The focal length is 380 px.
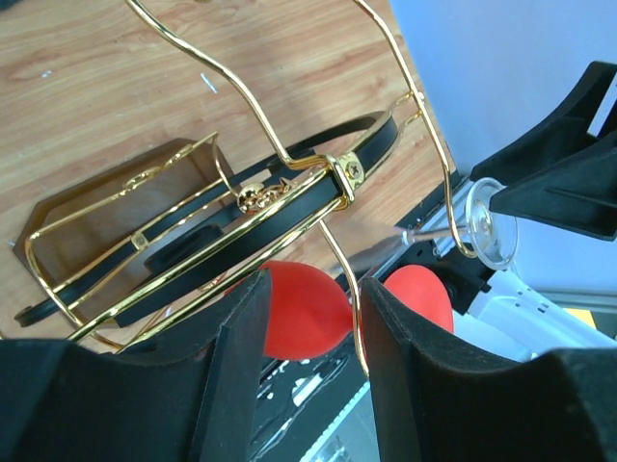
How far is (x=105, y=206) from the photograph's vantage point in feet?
1.179

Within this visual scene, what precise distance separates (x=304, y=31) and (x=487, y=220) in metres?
0.389

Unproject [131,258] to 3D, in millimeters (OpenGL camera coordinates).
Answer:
(-170, -22, -349)

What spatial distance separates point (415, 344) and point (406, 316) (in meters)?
0.019

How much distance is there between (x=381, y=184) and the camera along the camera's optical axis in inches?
23.23

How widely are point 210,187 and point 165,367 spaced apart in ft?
1.261

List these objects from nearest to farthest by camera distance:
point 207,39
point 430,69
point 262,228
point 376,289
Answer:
point 376,289 → point 262,228 → point 207,39 → point 430,69

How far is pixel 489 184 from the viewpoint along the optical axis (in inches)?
10.95

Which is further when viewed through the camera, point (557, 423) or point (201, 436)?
point (201, 436)

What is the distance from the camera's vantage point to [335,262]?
0.533m

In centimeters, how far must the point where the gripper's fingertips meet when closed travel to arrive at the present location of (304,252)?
34.9

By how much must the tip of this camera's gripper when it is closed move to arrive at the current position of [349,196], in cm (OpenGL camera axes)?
(1.6, 3.5, -1.3)

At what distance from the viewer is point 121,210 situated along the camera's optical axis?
0.368 m

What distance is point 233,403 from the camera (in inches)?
3.64

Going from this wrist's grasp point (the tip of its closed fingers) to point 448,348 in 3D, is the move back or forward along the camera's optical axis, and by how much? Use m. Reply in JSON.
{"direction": "back", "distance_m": 0.072}

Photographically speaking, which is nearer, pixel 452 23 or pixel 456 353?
pixel 456 353

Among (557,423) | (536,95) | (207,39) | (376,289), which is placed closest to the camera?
(557,423)

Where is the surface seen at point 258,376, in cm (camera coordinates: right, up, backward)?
(-1.9, -4.9, -12.9)

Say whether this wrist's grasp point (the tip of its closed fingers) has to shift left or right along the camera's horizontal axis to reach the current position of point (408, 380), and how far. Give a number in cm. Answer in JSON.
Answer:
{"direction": "right", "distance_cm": 1.9}

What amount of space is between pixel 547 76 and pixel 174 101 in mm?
554

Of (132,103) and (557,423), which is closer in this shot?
(557,423)

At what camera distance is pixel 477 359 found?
0.069 metres

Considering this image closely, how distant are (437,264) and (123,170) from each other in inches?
15.26

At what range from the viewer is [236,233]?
0.523 feet

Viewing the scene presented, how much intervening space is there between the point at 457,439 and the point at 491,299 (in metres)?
0.443

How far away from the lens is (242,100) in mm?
458

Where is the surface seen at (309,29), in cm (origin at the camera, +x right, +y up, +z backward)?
(-0.6, 28.8, -52.4)
